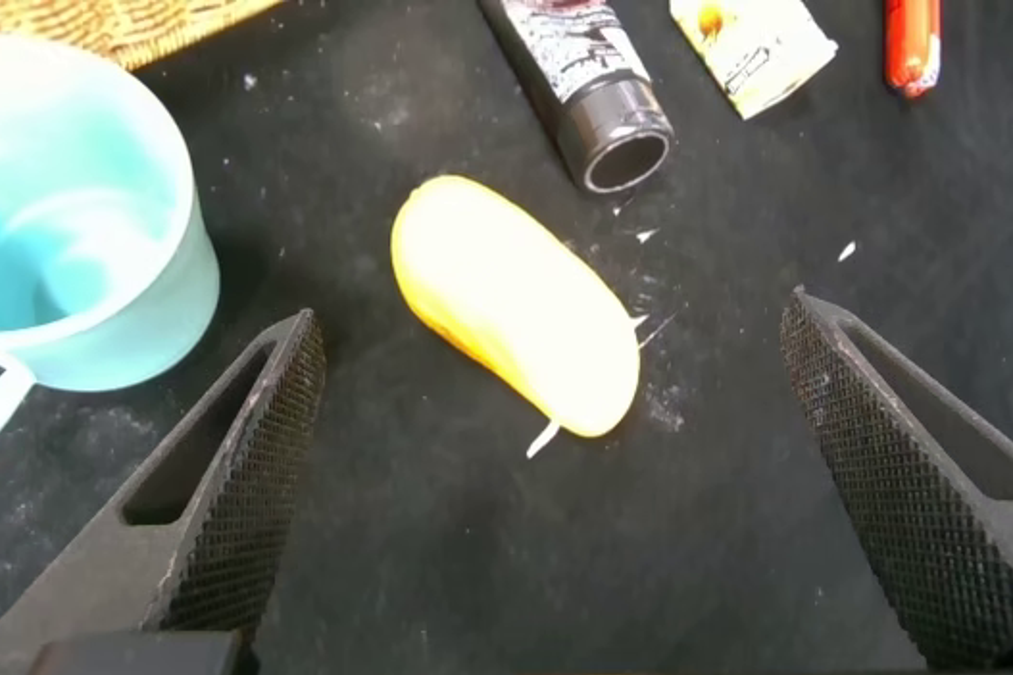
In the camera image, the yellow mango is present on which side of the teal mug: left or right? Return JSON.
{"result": "right"}
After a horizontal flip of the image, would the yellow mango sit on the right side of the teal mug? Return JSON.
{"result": "no"}
